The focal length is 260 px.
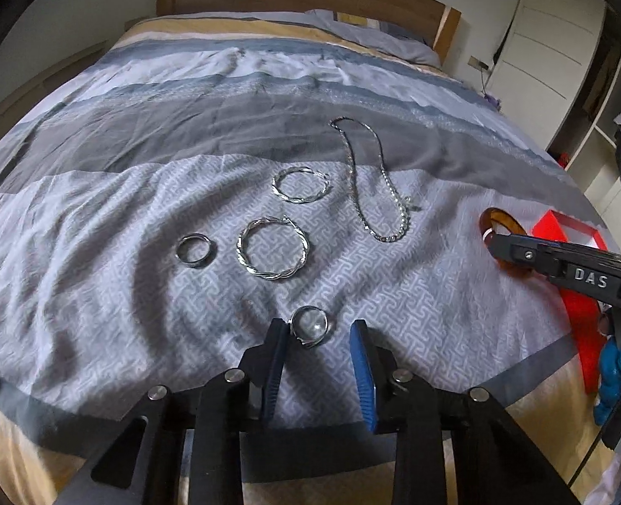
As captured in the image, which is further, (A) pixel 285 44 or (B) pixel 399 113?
(A) pixel 285 44

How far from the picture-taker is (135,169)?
16.3cm

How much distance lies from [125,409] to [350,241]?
0.15 m

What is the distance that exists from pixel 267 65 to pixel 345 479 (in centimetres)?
56.0

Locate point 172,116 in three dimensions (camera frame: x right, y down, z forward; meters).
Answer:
(-0.150, -0.147, 0.222)

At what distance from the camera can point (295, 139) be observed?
214 mm

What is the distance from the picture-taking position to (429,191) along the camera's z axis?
0.20 m

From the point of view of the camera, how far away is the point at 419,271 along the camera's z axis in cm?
14.9

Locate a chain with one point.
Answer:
(376,185)

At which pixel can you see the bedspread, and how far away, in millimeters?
[103,269], 110 millimeters

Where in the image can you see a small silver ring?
(309, 326)

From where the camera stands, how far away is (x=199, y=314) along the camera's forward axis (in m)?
0.11

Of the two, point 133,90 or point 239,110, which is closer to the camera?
point 239,110

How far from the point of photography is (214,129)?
0.21 meters

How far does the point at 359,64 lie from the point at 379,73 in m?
0.08

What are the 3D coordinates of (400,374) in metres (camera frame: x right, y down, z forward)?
(0.029, 0.040, 0.074)

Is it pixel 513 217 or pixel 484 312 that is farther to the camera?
pixel 513 217

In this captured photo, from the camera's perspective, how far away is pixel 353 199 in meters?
0.18

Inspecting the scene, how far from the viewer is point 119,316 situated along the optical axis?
98 millimetres

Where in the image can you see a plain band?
[194, 250]

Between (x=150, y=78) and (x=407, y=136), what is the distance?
446mm
